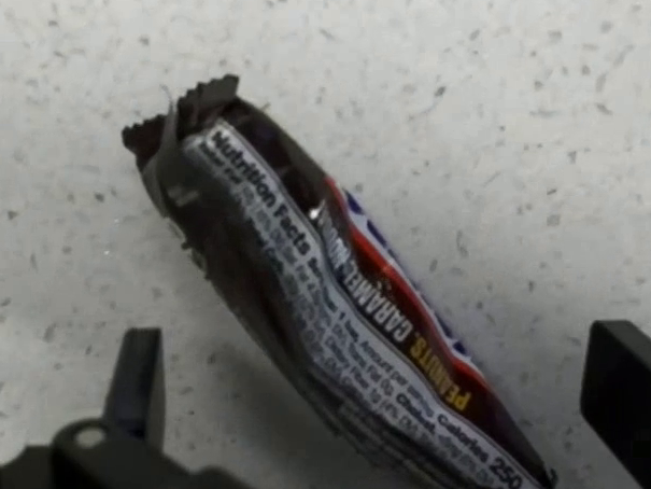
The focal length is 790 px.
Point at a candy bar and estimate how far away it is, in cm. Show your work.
Location: (331, 304)
Opposite edges: (275, 365), (403, 267)
Apparent span = √((403 − 275)² + (365 − 267)²) = 161 px
Physical span ≈ 3.7 cm
Distance = focal length × physical span ÷ apparent span = 790 × 3.7 ÷ 161 = 18.2 cm
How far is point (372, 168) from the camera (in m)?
0.183
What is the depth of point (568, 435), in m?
0.202
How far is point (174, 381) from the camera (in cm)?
19.9
